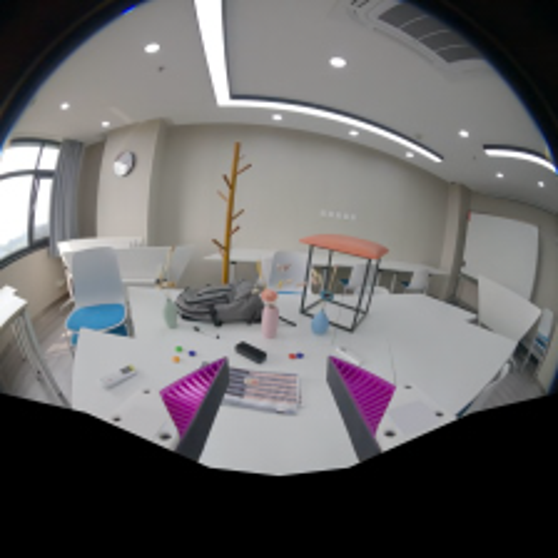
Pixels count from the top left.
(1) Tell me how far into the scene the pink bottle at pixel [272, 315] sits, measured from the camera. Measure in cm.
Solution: 96.2
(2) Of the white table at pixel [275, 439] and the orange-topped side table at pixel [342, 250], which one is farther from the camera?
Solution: orange-topped side table
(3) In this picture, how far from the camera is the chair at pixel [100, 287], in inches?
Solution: 42.7
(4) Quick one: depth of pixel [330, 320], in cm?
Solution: 122.5
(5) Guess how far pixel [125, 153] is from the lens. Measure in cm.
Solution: 193.0
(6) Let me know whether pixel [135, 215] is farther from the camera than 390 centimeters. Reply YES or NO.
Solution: NO
